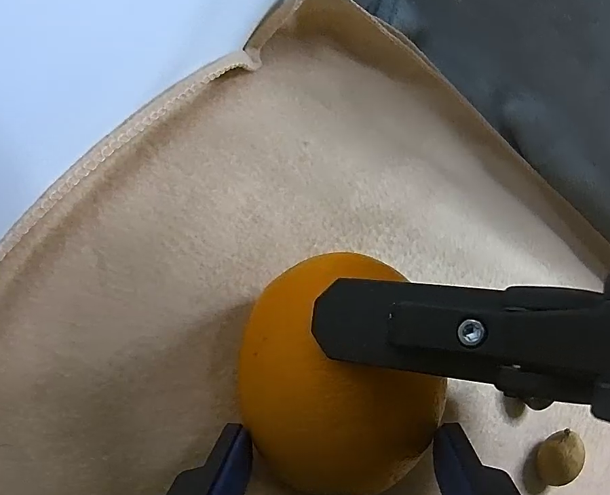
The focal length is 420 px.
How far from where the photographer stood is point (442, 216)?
0.806 ft

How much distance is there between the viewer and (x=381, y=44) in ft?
0.797

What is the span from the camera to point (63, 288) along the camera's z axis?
0.139 meters

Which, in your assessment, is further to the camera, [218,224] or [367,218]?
[367,218]

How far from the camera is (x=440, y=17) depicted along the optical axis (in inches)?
9.87

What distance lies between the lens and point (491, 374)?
0.075 metres

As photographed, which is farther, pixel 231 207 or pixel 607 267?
pixel 607 267

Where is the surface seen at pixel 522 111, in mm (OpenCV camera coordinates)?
(161, -111, 277)

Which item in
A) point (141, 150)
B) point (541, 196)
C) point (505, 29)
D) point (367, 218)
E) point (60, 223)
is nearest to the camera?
point (60, 223)

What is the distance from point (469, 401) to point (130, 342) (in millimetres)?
162

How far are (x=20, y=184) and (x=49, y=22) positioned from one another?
0.199 ft

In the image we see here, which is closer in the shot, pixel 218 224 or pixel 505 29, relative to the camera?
pixel 218 224

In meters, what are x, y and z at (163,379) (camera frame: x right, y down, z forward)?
(-0.052, 0.046, 0.139)

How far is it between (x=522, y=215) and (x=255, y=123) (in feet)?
0.671

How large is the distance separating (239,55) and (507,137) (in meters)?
0.206

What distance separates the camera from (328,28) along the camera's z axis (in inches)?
9.47

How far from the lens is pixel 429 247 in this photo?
0.750ft

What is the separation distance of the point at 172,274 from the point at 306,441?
0.281 ft

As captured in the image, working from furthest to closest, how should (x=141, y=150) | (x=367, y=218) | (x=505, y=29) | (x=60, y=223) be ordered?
1. (x=505, y=29)
2. (x=367, y=218)
3. (x=141, y=150)
4. (x=60, y=223)

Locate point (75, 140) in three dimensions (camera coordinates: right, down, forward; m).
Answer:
(-0.091, -0.046, 0.144)

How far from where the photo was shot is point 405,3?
0.250 metres

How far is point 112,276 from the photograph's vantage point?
5.88 inches
